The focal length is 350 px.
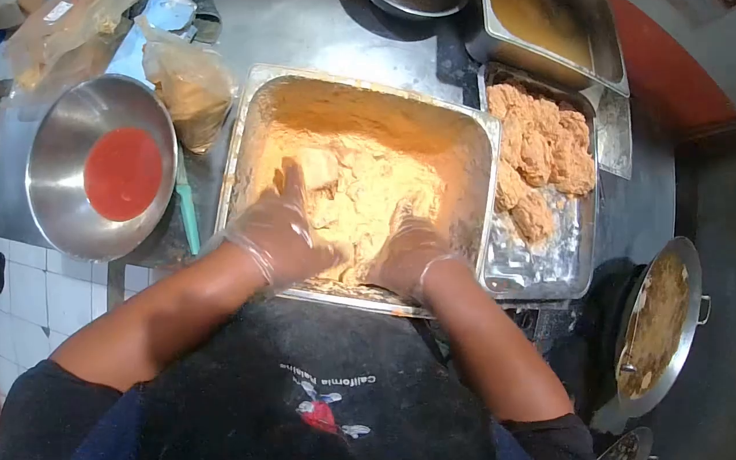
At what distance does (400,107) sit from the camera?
16.77 inches

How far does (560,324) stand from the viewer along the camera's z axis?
790mm

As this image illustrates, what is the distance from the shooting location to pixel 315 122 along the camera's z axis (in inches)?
20.12

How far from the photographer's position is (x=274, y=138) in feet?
1.621

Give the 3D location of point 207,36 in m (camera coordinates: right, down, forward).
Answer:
(-0.252, -0.323, 0.475)

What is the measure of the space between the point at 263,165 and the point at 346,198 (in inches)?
4.98

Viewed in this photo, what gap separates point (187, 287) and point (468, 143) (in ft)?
1.262

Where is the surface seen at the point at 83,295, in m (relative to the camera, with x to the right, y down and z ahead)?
(-1.222, 0.297, 1.148)

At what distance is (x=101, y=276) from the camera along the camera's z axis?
3.804 ft

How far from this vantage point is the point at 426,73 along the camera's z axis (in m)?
0.555

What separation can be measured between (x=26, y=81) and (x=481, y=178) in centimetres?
78.6

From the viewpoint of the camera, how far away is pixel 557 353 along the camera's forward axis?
0.810 m

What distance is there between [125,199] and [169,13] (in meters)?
0.305

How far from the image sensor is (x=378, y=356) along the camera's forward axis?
0.290m

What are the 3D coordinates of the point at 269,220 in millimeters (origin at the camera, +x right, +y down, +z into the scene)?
(-102, -10, 358)

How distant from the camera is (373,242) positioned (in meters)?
0.457

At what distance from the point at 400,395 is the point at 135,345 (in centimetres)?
22.1
